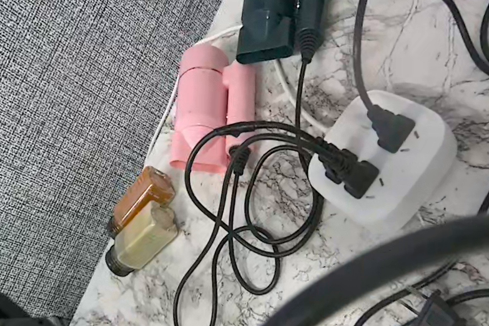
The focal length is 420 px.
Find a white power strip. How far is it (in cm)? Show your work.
Location: (385, 162)
Edge pixels: (331, 127), (433, 191)
Span in pixels = √((433 - 331)² + (191 - 127)²) = 120 px
Physical span ≈ 10.3 cm
Depth = focal length · physical span / span in pixels = 420 · 10.3 / 120 = 36.0 cm
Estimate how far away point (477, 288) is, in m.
0.288
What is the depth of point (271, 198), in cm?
45.7
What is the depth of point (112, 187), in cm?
75.1
